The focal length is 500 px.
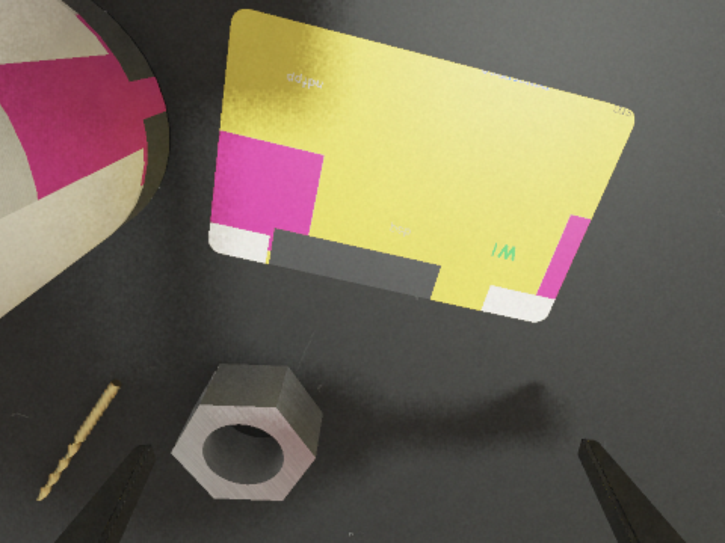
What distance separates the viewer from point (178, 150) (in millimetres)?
113

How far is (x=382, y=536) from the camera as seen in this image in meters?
0.166

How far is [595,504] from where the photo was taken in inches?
6.16

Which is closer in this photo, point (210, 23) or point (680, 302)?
point (210, 23)

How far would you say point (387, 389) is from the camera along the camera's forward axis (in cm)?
14.0

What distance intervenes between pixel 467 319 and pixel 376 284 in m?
0.026

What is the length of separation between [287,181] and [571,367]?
0.291 ft

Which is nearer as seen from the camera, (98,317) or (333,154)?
(333,154)

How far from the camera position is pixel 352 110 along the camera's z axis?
0.107 metres

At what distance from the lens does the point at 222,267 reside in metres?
0.125

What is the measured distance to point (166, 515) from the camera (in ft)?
0.542

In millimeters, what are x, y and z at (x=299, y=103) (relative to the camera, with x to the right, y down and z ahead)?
(-13, -36, 107)

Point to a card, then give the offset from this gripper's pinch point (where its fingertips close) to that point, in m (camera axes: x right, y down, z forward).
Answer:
(405, 168), offset (0.008, -0.064, -0.006)

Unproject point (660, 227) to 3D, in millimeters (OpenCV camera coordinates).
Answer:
(70, -10, 116)

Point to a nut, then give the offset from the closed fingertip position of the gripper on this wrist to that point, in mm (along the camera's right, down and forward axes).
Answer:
[245,454], offset (-34, 10, 25)

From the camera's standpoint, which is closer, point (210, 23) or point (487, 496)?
point (210, 23)

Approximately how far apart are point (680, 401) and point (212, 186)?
137 millimetres

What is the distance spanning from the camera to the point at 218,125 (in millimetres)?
110

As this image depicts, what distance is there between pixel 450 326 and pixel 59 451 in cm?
12.4
